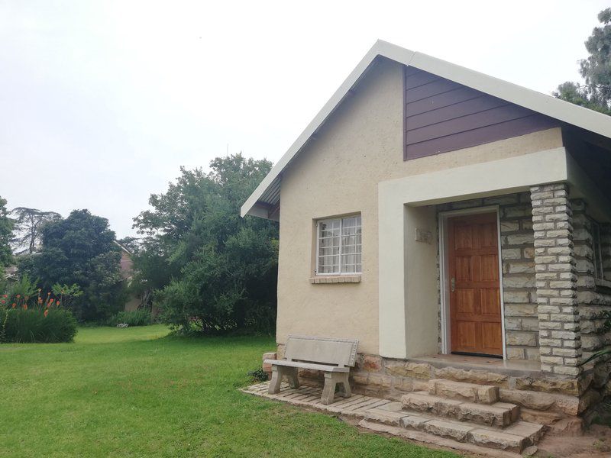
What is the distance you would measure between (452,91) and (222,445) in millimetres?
5887

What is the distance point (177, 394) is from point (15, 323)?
1138 centimetres

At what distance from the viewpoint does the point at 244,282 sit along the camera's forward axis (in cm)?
1639

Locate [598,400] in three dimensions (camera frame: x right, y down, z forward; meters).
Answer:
(3.99, 2.34, 5.79)

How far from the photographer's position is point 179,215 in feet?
61.6

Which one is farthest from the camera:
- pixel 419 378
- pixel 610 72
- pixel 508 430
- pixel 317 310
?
pixel 610 72

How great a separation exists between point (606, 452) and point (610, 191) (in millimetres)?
4658

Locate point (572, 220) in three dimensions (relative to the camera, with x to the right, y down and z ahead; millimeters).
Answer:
(3748, -123, 5965)

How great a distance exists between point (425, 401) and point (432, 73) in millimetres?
4867

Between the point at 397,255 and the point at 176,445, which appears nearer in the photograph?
the point at 176,445

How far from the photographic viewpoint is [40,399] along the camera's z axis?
691cm

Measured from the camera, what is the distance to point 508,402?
547 cm

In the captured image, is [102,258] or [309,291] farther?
[102,258]

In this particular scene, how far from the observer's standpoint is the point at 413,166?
6.92m

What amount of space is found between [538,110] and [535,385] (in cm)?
346

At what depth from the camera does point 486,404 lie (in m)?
5.34

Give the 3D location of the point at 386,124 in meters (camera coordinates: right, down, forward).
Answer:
(1.40, -1.83, 7.40)

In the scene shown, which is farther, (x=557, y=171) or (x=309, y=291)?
(x=309, y=291)

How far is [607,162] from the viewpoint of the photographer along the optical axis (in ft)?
23.1

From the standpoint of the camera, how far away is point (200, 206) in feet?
58.7

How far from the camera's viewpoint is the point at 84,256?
31.4 metres

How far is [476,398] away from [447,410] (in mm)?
407

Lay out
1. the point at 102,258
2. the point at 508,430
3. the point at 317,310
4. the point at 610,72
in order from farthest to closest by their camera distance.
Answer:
1. the point at 102,258
2. the point at 610,72
3. the point at 317,310
4. the point at 508,430
